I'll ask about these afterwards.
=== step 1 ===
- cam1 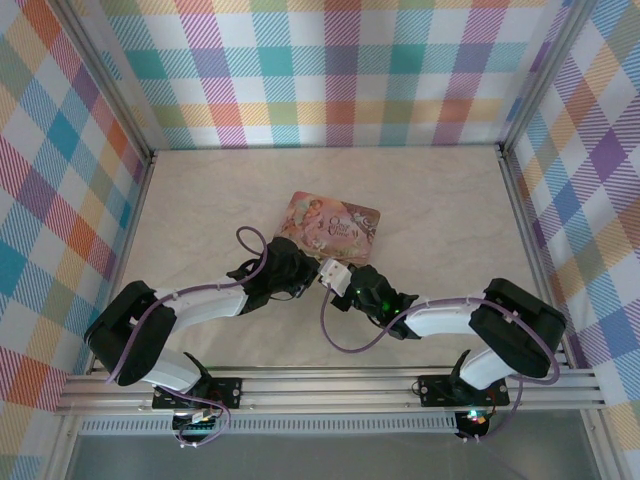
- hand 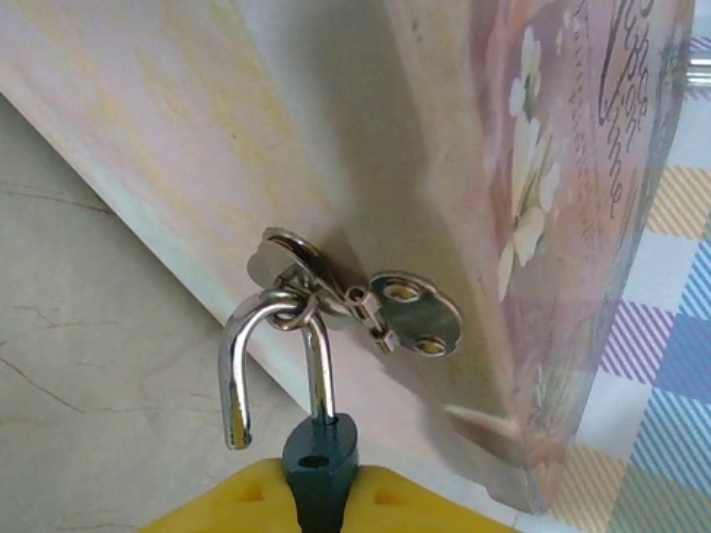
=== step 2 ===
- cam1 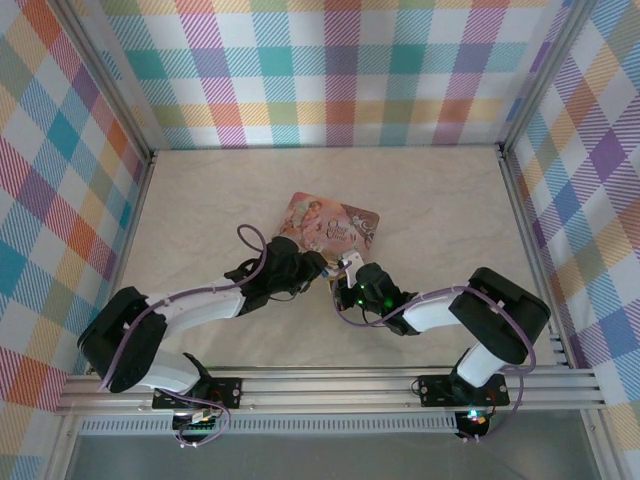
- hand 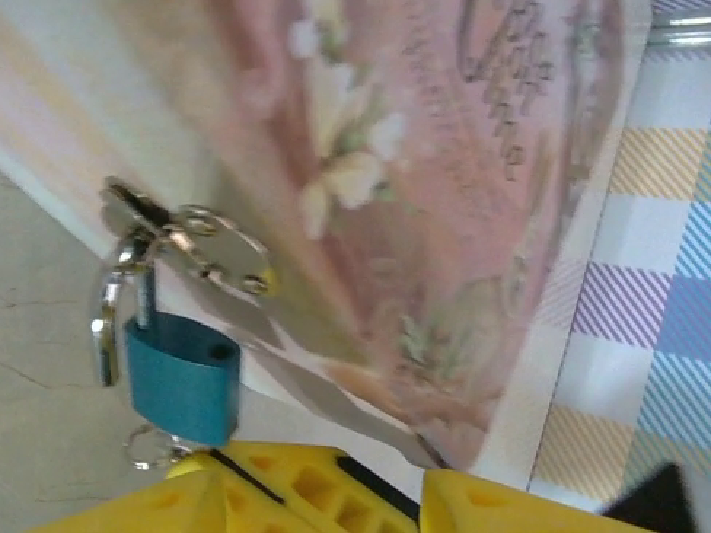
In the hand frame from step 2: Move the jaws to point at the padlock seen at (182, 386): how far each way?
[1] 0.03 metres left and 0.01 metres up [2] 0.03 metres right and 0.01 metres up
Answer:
1
